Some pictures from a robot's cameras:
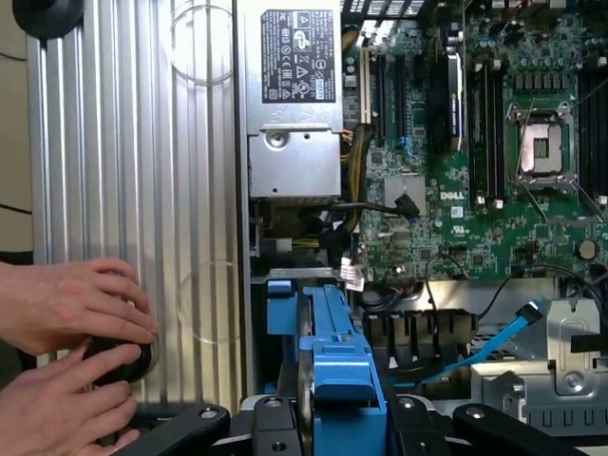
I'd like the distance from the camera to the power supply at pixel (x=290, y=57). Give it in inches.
The power supply at pixel (x=290, y=57) appears at a camera distance of 10 inches.

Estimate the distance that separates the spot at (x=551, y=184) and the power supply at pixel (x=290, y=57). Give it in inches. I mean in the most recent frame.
The spot at (x=551, y=184) and the power supply at pixel (x=290, y=57) are 13 inches apart.

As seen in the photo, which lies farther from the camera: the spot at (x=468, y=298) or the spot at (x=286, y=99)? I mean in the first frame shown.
Depth comparison of the spot at (x=468, y=298) and the spot at (x=286, y=99): the farther is the spot at (x=468, y=298).

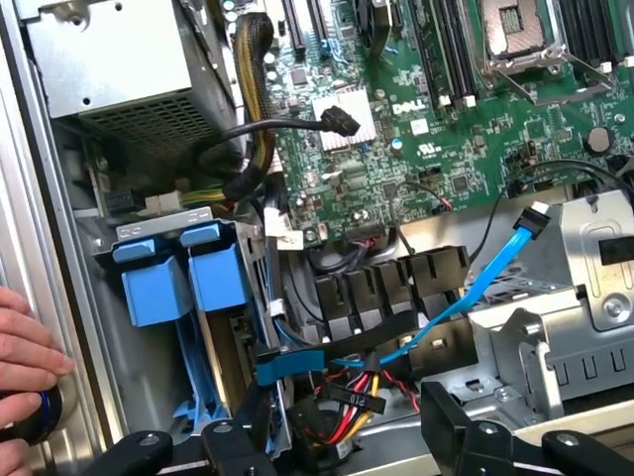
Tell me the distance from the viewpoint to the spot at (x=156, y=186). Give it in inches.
The z-distance from the camera to the spot at (x=156, y=186) is 10 inches.

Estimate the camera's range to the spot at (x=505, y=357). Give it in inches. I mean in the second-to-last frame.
Looking through the camera, the spot at (x=505, y=357) is about 13 inches away.

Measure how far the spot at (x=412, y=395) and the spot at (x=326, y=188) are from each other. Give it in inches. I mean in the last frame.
In the real scene, the spot at (x=412, y=395) and the spot at (x=326, y=188) are separated by 7 inches, point to point.

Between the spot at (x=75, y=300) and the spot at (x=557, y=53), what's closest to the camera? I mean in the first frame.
Between the spot at (x=75, y=300) and the spot at (x=557, y=53), the one more in the foreground is the spot at (x=75, y=300).

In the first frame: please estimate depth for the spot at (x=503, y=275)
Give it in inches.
In camera coordinates, the spot at (x=503, y=275) has a depth of 16 inches.

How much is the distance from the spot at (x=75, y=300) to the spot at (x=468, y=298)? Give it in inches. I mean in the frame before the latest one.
The actual distance between the spot at (x=75, y=300) and the spot at (x=468, y=298) is close to 16 inches.

